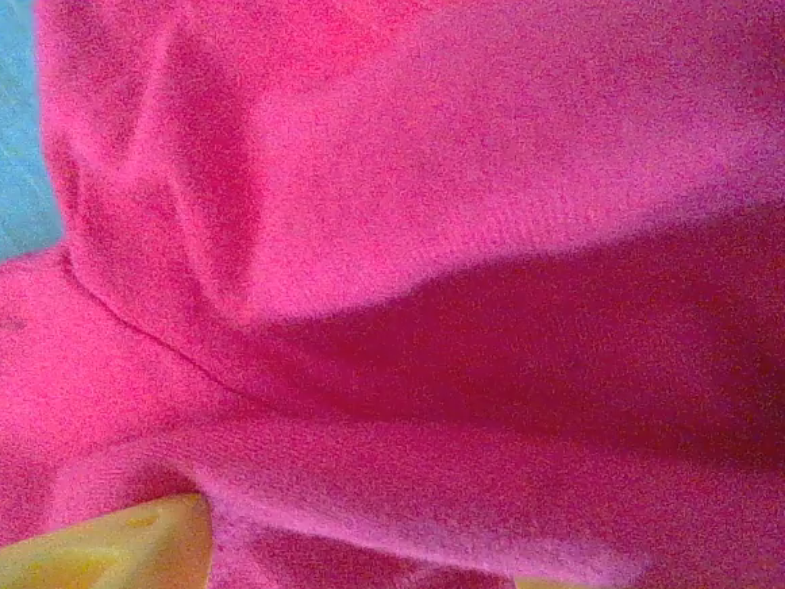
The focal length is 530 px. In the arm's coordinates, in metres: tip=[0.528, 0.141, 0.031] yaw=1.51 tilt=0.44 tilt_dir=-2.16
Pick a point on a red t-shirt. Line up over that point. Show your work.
Red t-shirt: pixel (414, 281)
Going straight down, the gripper lands at: (360, 517)
Error right in the picture: about 0.005 m
Error up in the picture: about 0.040 m
Picture right, in the arm's axes = (cos(yaw), sin(yaw)) = (cos(1.51), sin(1.51)) = (0.061, 0.998)
Picture up, in the arm's axes = (-sin(yaw), cos(yaw)) = (-0.998, 0.061)
Move = error right * picture right + error up * picture up = 0.005 * (0.061, 0.998) + 0.040 * (-0.998, 0.061) = (-0.040, 0.007) m
Target = tip + move = (0.528, 0.141) + (-0.040, 0.007) = (0.488, 0.148) m
Distance to move = sqrt((-0.040)^2 + 0.007^2) = 0.041 m
Lined up before the move (within 0.02 m)? 0.041 >= 0.02, so no
